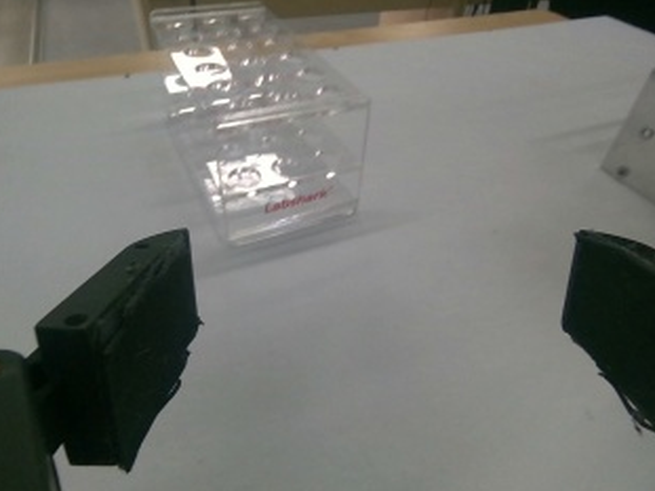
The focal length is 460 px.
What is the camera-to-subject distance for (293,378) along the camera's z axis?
193 millimetres

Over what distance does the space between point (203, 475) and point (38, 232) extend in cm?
16.5

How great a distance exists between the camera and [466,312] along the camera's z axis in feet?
0.73

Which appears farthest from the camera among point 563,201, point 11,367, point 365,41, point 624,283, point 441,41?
point 365,41

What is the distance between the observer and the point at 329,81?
0.24 metres

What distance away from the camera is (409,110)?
372 millimetres

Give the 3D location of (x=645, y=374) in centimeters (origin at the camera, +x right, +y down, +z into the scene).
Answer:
(5.6, 2.3, 7.9)

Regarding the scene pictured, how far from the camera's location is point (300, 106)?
220 mm

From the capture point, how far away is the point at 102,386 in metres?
0.07

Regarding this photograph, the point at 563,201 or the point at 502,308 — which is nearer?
the point at 502,308

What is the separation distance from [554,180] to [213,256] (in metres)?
0.23

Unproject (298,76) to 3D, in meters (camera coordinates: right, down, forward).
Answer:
(-0.016, -0.090, 0.245)

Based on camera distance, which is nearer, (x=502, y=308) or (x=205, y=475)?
(x=205, y=475)

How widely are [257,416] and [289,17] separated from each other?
1.61 meters

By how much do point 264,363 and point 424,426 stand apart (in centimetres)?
7.1

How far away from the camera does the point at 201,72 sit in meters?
0.24

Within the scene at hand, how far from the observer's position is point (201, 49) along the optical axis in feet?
0.87

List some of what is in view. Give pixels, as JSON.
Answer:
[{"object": "clear plastic rack", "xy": [260, 121]}]
